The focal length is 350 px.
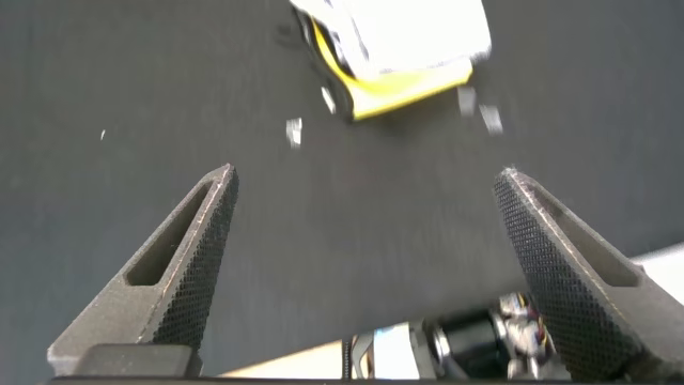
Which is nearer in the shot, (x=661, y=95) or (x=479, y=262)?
(x=479, y=262)

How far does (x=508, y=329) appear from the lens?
0.365m

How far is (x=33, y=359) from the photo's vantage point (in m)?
0.334

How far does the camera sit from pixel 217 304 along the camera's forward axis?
0.352 metres

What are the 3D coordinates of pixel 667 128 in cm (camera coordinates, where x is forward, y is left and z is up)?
(40.6, -39.4, 7.4)

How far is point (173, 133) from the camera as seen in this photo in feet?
1.273

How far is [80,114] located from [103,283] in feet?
0.634

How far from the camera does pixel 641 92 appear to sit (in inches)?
16.30

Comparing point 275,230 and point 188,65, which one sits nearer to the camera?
point 275,230

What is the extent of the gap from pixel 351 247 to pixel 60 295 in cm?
30.1

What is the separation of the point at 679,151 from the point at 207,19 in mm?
582

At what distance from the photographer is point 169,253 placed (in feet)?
0.289

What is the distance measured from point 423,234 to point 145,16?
421mm

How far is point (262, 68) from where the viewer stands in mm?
407

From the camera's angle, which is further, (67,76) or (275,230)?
(67,76)

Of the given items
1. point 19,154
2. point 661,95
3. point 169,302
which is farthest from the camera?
point 661,95

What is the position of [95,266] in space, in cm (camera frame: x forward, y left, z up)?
(35.5, 24.9, -7.8)

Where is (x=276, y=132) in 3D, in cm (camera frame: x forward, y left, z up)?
(39.2, 6.7, 6.7)

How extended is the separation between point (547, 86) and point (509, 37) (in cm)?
7.6

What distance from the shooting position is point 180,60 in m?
0.407

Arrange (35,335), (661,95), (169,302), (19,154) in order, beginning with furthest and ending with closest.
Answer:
(661,95)
(19,154)
(35,335)
(169,302)

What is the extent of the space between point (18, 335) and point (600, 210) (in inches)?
24.57

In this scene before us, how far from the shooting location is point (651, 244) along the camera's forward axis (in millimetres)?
378
